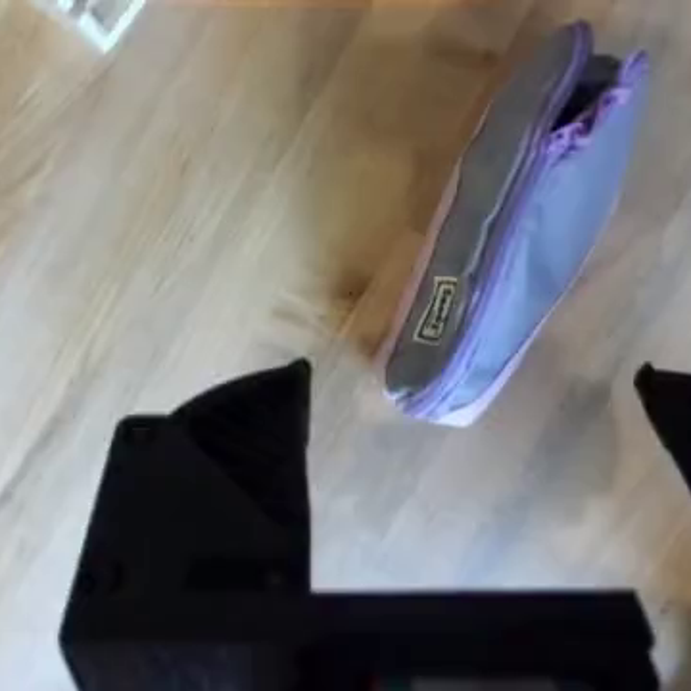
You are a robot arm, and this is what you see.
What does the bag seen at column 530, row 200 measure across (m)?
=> 0.086 meters
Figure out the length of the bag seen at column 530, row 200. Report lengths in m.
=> 0.219 meters
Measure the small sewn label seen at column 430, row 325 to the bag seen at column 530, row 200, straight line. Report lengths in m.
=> 0.082 meters
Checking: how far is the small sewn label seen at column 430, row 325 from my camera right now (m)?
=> 0.380 meters
